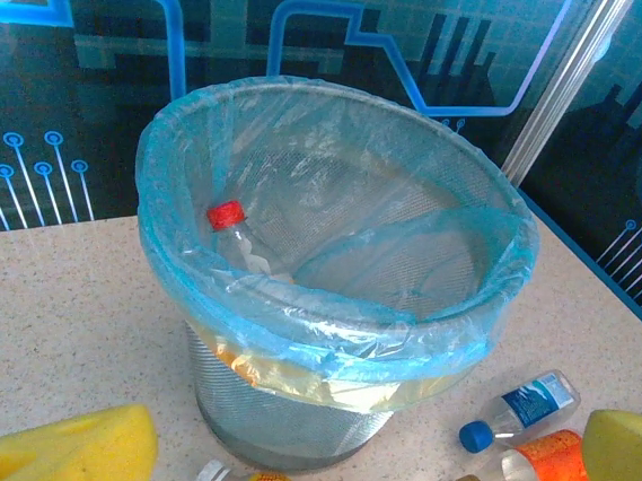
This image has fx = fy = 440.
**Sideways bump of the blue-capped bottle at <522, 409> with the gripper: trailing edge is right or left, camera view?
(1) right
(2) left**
(2)

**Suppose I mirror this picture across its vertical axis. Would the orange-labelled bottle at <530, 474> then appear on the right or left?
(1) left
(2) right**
(1)

